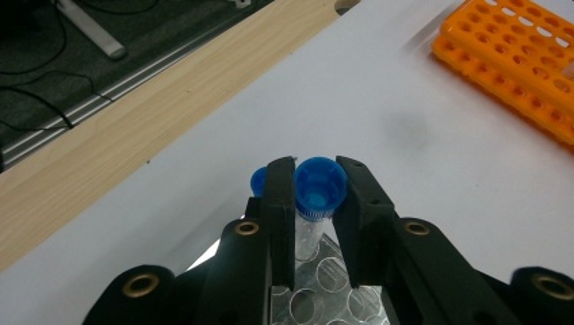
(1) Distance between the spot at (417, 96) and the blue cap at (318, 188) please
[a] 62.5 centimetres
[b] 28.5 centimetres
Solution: [b]
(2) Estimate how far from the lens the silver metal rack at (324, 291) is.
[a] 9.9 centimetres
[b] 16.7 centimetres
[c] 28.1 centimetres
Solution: [b]
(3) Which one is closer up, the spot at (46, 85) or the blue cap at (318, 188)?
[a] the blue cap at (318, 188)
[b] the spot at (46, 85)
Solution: [a]
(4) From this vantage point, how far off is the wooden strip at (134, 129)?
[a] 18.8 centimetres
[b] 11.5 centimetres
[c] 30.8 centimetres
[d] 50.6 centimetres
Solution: [c]
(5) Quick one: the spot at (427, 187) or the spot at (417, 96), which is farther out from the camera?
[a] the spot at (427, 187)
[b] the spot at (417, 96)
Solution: [b]
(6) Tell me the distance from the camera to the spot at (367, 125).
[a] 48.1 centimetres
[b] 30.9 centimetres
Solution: [b]
